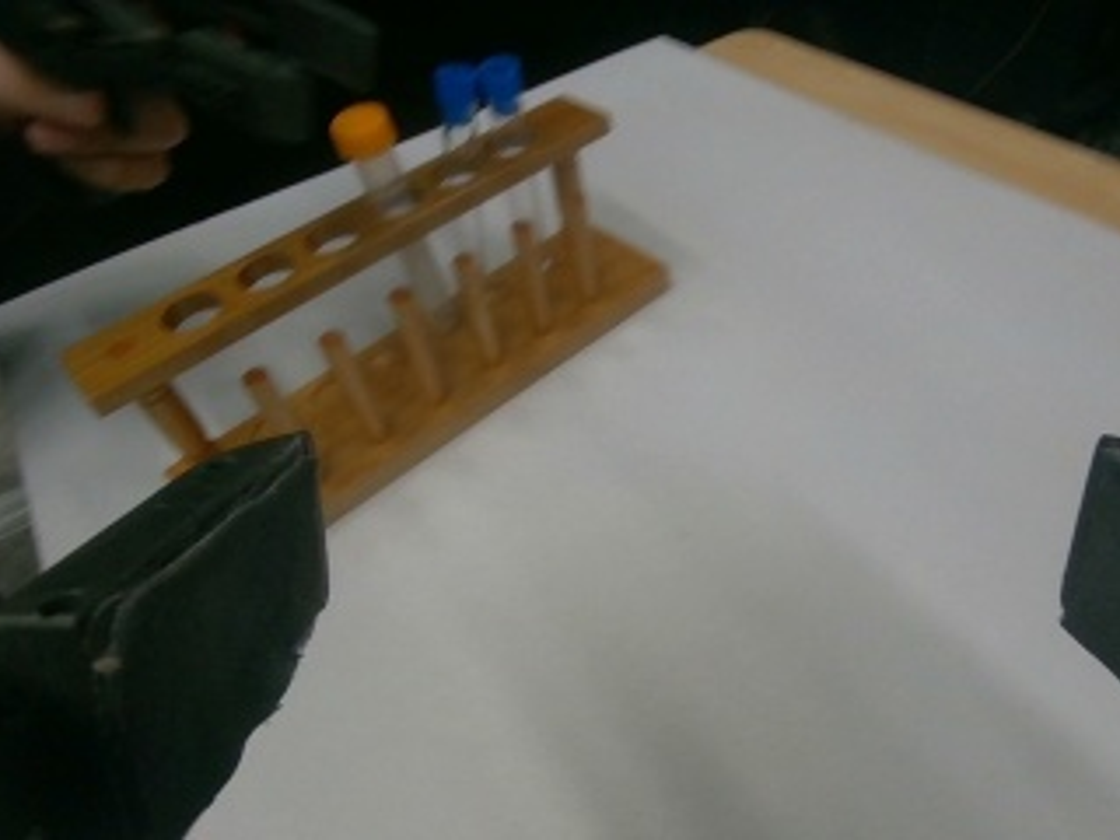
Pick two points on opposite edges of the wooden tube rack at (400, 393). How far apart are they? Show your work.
Real span ≈ 19.8 cm
Edge pixels: (175, 446), (594, 227)
Apparent span = sqrt((594 - 175)^2 + (446 - 227)^2) = 473 px
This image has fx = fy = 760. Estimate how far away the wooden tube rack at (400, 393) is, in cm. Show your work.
Depth = focal length * real span / apparent span = 760 * 19.8 / 473 = 31.8 cm
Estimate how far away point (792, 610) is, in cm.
26.5
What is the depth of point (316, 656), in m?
0.27
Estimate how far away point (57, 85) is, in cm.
26.0
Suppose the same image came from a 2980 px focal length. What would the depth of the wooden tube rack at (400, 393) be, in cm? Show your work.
Depth = focal length * real span / apparent span = 2980 * 19.8 / 473 = 124.7 cm
